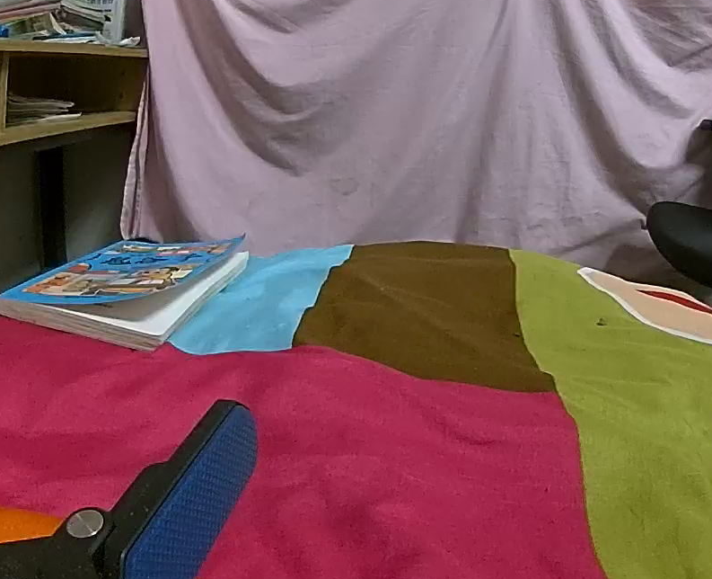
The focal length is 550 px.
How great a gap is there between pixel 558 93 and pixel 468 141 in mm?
229

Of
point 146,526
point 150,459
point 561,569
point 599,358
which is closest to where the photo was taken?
point 146,526

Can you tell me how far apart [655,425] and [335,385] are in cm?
16.4

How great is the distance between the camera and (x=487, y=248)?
0.53 meters

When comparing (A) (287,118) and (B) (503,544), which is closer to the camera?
(B) (503,544)

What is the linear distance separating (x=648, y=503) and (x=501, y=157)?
3.454ft

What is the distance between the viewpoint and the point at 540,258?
50.2 centimetres

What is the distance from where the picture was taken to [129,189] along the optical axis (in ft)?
3.69

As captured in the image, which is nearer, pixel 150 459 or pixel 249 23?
pixel 150 459

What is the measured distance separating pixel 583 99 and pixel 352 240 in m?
0.61

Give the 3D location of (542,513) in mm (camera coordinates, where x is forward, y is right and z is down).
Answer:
(195, 69, 89)

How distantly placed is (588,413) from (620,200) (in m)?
1.06

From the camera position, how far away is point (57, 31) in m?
0.84

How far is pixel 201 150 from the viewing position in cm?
113.8

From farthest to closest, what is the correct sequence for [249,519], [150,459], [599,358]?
1. [599,358]
2. [150,459]
3. [249,519]

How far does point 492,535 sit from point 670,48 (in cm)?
125.5

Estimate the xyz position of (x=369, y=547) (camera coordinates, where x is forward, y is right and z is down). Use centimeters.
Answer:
(17.8, 0.1, 8.9)

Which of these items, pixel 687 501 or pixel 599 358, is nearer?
pixel 687 501

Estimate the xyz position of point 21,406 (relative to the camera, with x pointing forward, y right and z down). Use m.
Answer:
(0.244, -0.177, 0.062)

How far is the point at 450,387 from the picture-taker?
28.1cm

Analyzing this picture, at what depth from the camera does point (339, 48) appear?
1080 millimetres

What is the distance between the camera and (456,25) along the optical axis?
3.514 feet

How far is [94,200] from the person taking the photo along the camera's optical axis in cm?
130.7
